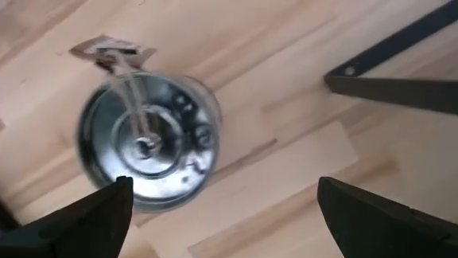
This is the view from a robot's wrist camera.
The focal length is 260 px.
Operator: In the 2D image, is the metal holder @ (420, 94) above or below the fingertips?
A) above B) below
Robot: A
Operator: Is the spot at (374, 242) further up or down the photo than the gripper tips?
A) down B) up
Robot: A
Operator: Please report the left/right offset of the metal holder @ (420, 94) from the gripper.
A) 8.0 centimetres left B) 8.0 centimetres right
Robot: B
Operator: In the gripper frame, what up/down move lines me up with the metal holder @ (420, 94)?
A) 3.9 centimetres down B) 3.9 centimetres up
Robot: B
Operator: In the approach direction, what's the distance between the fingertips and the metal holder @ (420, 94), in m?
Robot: 0.012 metres.
